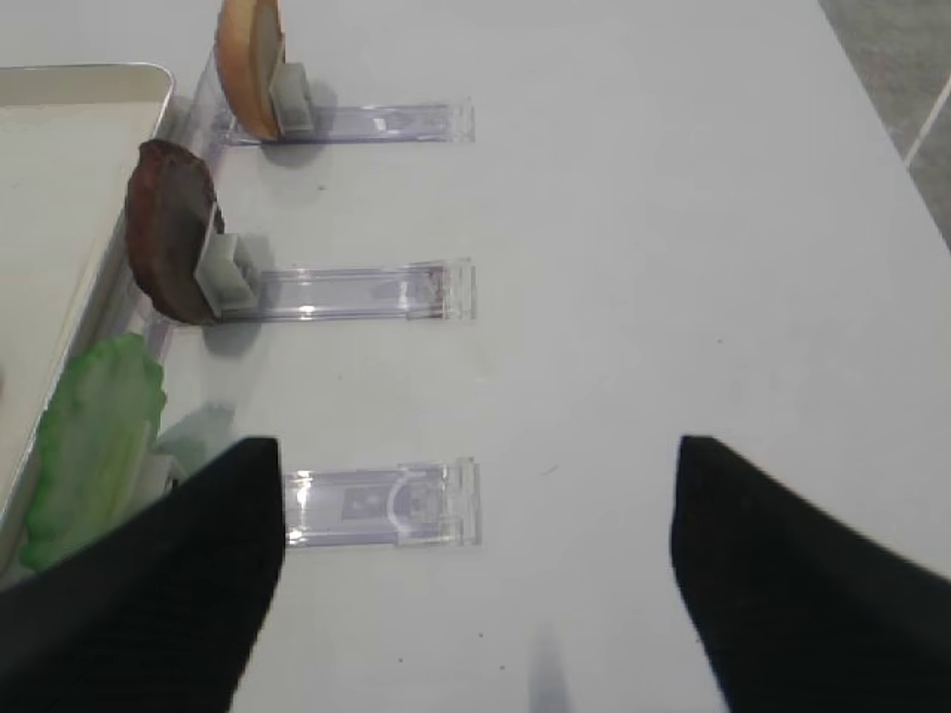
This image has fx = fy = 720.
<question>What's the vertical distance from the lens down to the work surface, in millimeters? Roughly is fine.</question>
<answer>312 millimeters</answer>
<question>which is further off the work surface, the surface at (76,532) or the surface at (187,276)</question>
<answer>the surface at (76,532)</answer>
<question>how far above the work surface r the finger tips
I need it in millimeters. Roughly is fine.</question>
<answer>199 millimeters</answer>
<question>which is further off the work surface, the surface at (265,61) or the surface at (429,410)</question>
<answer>the surface at (265,61)</answer>
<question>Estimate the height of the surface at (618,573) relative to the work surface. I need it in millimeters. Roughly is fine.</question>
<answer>0 millimeters</answer>
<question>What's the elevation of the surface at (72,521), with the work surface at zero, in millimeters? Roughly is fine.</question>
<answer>77 millimeters</answer>
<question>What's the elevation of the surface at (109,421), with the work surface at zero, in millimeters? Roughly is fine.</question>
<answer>72 millimeters</answer>
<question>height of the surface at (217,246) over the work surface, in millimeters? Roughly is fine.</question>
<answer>41 millimeters</answer>
